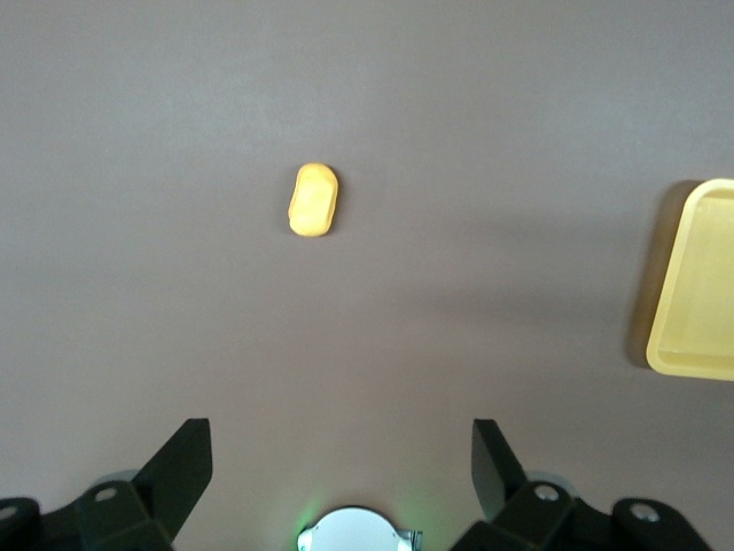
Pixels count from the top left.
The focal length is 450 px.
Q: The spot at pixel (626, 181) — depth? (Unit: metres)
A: Somewhere near 0.558 m.
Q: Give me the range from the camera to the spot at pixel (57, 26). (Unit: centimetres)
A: Approximately 54.1 cm.
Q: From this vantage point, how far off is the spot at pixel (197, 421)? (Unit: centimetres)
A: Approximately 14.6 cm.
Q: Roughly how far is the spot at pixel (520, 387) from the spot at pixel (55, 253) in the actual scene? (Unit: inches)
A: Around 26.9 in.
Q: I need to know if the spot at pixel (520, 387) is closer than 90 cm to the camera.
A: Yep.
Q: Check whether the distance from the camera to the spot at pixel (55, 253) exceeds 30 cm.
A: Yep.
